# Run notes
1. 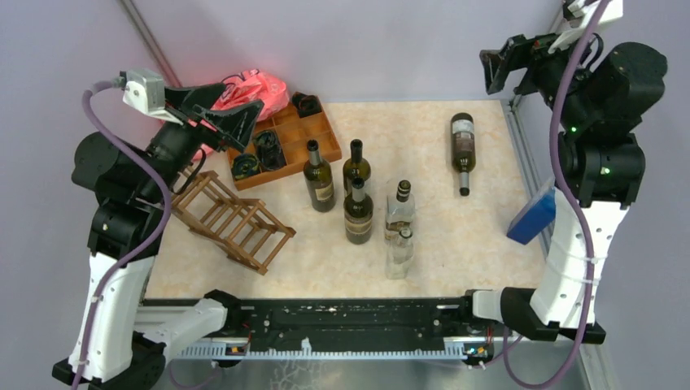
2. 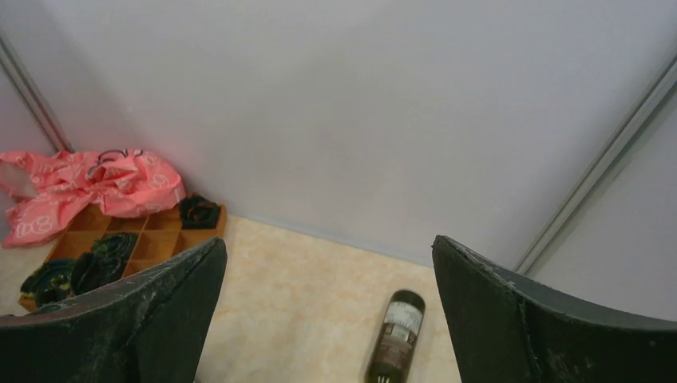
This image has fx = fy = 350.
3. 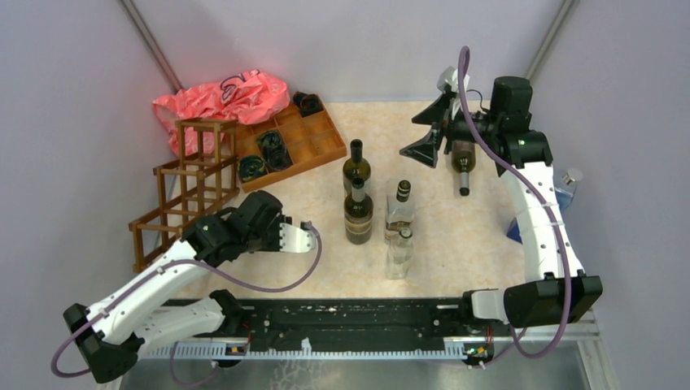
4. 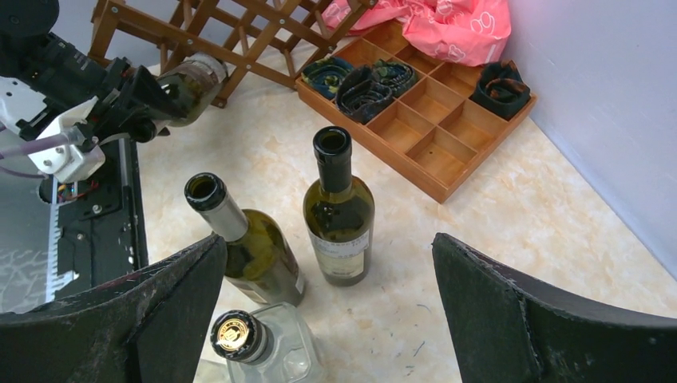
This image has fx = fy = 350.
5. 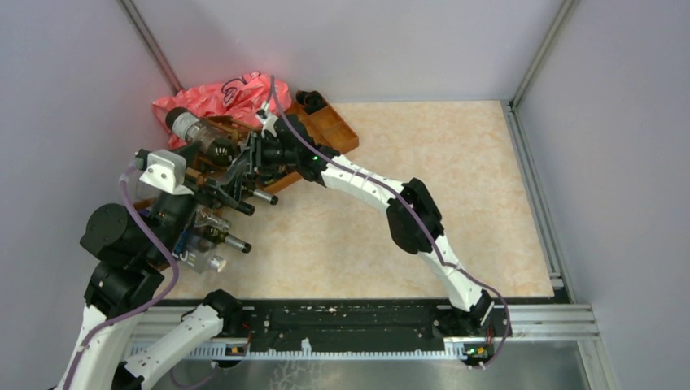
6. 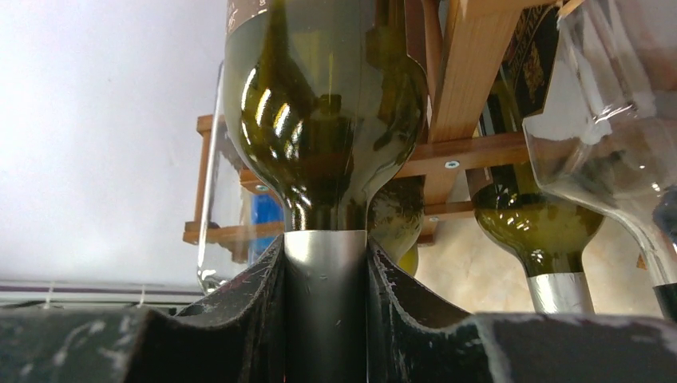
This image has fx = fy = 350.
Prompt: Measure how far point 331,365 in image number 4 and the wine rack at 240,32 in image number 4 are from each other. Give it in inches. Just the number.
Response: 22.6

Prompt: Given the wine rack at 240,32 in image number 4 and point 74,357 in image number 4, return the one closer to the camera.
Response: point 74,357 in image number 4

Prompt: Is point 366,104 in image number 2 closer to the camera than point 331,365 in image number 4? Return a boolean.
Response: False

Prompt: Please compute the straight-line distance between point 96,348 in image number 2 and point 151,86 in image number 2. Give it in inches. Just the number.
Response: 31.1

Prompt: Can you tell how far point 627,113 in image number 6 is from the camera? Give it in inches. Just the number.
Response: 4.1

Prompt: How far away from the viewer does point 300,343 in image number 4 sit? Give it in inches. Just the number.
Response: 11.2

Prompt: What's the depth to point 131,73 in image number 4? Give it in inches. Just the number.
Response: 15.3

